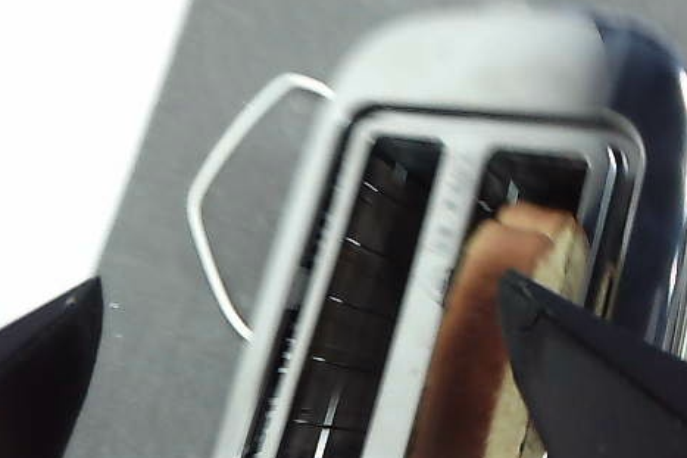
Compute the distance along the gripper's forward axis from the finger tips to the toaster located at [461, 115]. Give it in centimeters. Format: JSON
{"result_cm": 13.1}
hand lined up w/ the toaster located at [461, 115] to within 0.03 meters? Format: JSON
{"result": false}
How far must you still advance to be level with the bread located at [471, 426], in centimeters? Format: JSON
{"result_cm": 2.7}
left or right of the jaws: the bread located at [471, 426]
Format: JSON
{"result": "right"}
